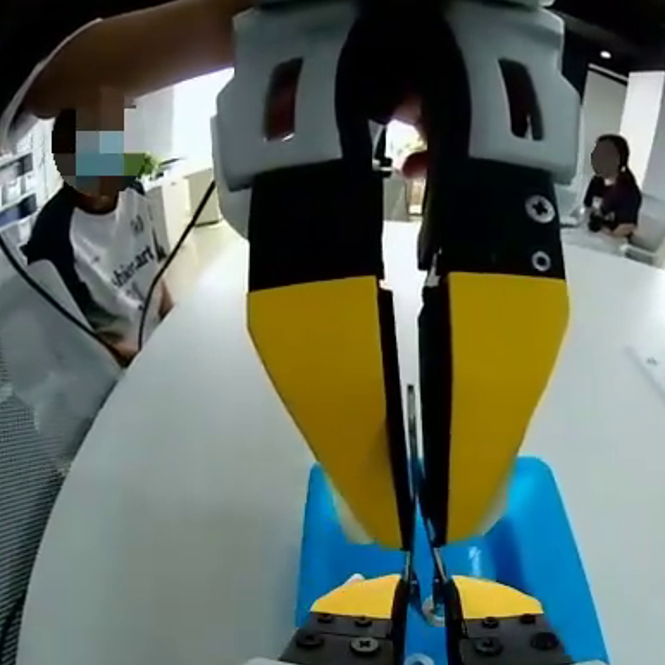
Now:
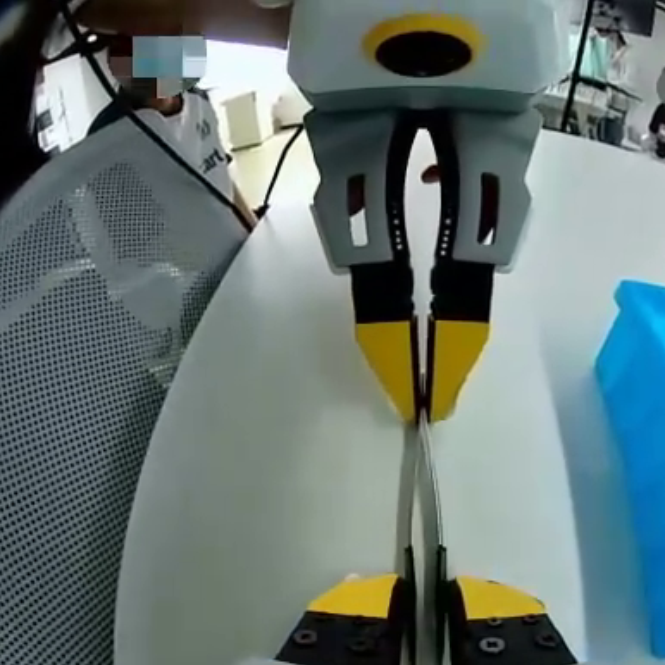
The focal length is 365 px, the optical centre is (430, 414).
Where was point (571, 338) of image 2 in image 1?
hidden
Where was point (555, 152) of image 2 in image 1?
hidden
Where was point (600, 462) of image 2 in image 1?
hidden
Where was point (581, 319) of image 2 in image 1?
hidden
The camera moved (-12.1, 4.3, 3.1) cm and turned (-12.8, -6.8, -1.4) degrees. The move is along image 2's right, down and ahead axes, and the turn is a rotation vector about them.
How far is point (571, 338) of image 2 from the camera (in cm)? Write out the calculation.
Match in image 1: hidden, so can't triangulate
Depth ≈ 19.8 cm
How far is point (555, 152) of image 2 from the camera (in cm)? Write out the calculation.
Match in image 1: hidden, so can't triangulate
Depth ≈ 44.6 cm
